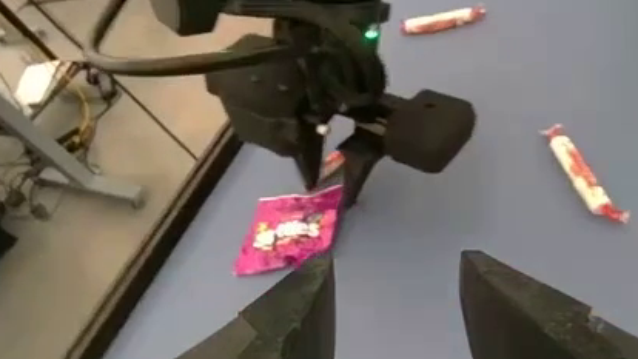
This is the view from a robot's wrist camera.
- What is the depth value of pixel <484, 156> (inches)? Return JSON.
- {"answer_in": 14.1}
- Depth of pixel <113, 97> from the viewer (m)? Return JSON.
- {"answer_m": 2.794}
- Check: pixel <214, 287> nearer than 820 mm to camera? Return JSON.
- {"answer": true}
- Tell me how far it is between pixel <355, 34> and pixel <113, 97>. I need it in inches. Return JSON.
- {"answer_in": 109.3}
